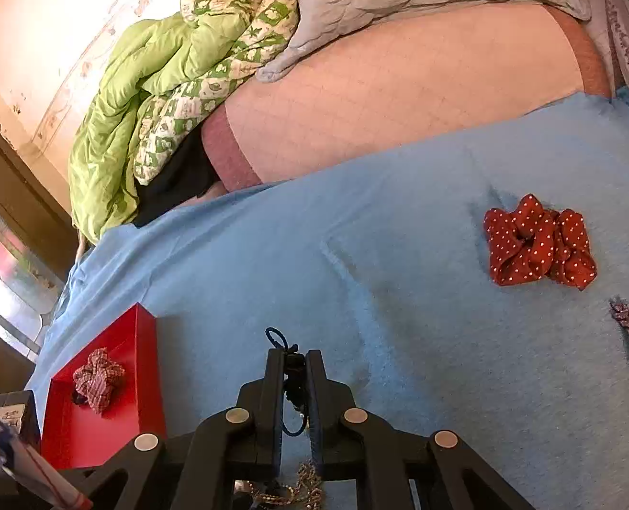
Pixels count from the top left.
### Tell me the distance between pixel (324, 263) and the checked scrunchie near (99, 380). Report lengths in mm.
roughly 291 mm

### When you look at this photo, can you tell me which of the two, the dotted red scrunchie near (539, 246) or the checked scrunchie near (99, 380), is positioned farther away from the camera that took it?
the checked scrunchie

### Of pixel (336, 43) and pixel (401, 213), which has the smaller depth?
pixel (401, 213)

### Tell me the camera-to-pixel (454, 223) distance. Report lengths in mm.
roughly 246 mm

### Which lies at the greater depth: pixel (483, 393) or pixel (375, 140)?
pixel (375, 140)

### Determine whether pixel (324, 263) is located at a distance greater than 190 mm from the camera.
yep

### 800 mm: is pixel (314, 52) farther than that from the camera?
nope

